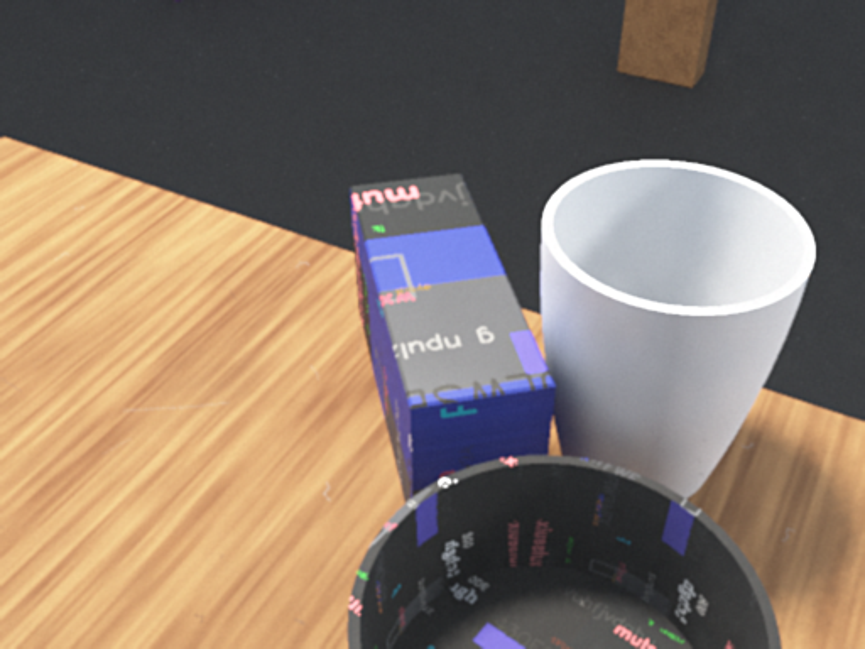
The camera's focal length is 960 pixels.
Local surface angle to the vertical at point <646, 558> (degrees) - 3 degrees
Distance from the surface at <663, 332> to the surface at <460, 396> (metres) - 0.057 m
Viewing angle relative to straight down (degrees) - 50 degrees
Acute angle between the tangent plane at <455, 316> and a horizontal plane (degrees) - 0 degrees
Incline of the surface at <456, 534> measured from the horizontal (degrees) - 88 degrees
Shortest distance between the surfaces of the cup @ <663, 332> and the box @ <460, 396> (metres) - 0.004 m
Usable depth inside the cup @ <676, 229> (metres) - 0.083 m
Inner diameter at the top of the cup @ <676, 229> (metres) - 0.069 m
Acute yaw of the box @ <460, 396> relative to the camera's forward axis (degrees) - 12 degrees
